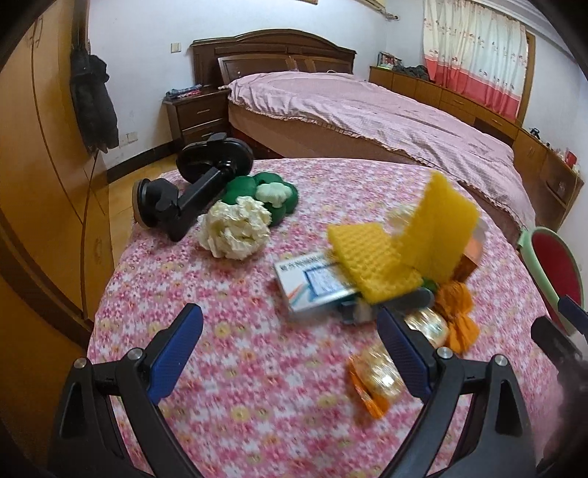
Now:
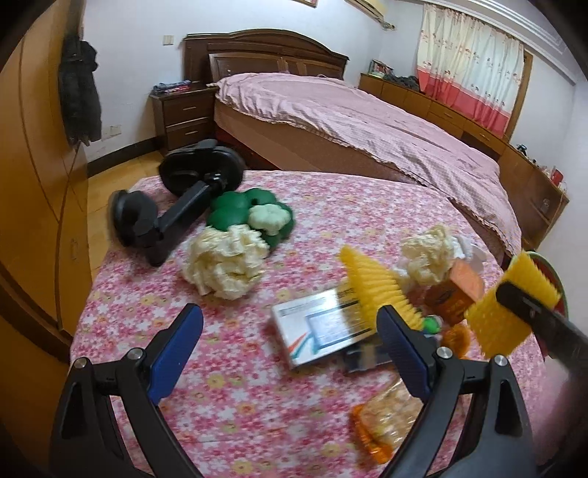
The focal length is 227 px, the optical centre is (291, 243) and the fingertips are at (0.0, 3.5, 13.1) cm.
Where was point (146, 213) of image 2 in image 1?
[167, 194]
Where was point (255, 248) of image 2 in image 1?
[259, 214]
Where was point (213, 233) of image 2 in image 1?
[224, 206]
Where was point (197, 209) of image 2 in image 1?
[211, 191]
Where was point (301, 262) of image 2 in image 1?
[304, 231]
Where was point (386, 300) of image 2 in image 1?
[383, 262]
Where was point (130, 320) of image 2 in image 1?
[151, 284]
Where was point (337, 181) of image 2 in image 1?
[340, 164]
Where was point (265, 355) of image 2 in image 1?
[267, 307]
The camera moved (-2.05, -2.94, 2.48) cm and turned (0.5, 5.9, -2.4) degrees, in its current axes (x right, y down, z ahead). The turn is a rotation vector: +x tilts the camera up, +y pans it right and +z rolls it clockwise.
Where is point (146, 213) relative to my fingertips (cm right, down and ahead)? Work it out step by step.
In image 1: (167, 194)
Lens distortion: too large to triangulate
Depth by eye ≈ 17.4 cm
Right of the camera ≈ -13.1 cm
Down from the camera ≈ -2.7 cm
From the fingertips = (right, down, depth) − fingertips = (-13.1, -2.7, 17.4) − (0.0, 3.5, 13.1) = (-13.1, -6.2, 4.3) cm
Is that point where the fingertips would close? no
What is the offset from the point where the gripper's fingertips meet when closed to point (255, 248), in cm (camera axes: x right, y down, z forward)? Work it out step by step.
In image 1: (259, 214)
Lens distortion: small
With the camera's turn undone = (259, 214) rotated by (-0.5, -5.9, 2.4) degrees = (236, 214)
Disparity in y = 214 − 248 = -34 px
Pixels from centre = 214 − 243 = -29 px
Depth = (focal length × move down − pixels from centre × move ahead) ÷ disparity = (227 × (-2.94) − (-29) × 2.48) ÷ (-34) = (-667.38 − (-71.92)) ÷ (-34) = -595.46 ÷ (-34) = 17.5 cm
Right of the camera = (x − centre x) × depth ÷ focal length = (255 − 291) × 17.5 ÷ 227 = -2.8 cm
Down from the camera = (y − centre y) × depth ÷ focal length = (248 − 243) × 17.5 ÷ 227 = 0.4 cm
From the fingertips = (right, down, depth) − fingertips = (-2.8, 0.4, 17.5) − (0.0, 3.5, 13.1) = (-2.8, -3.1, 4.4) cm
Is that point where the fingertips would close? no
